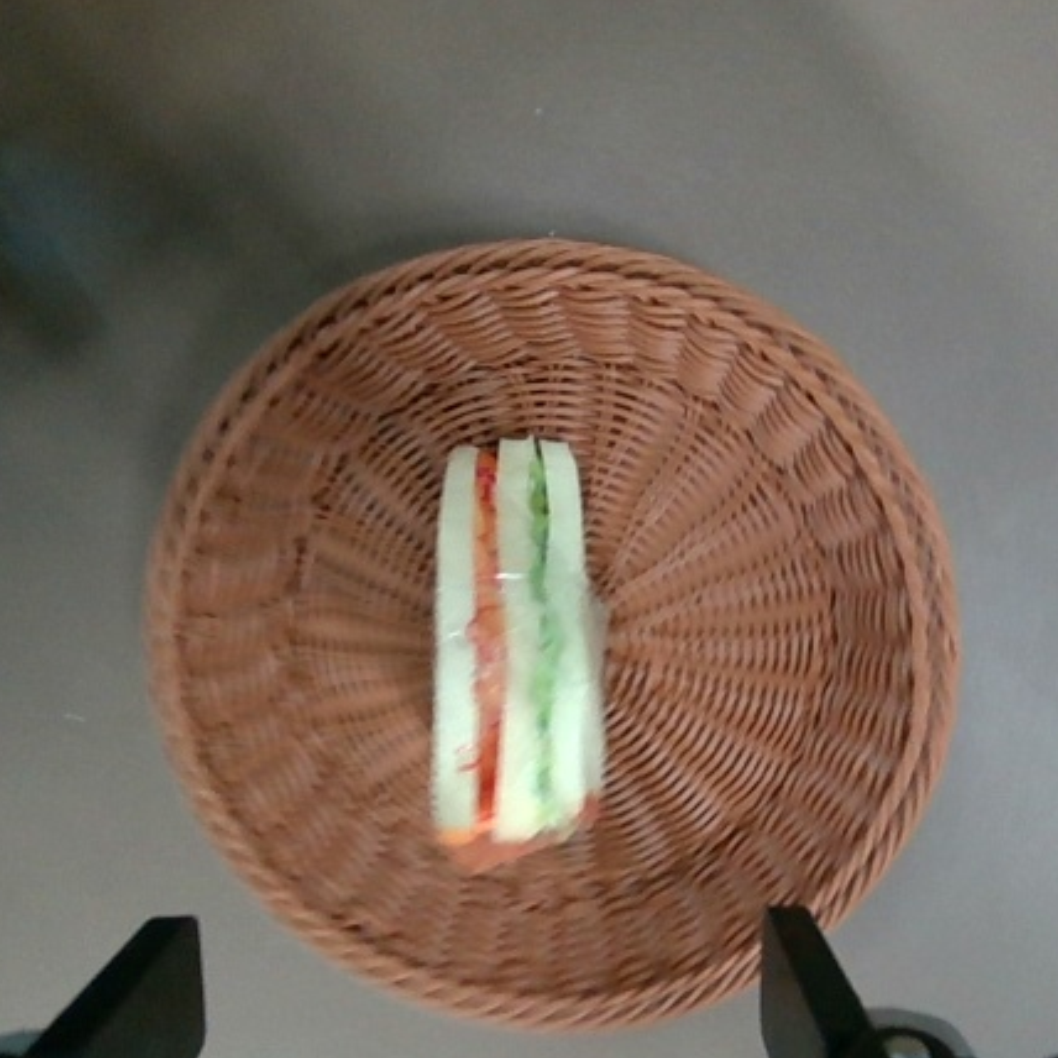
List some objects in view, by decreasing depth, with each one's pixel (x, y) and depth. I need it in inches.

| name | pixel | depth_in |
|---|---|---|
| brown wicker basket | [770, 557] | 14.7 |
| wrapped sandwich | [517, 705] | 11.5 |

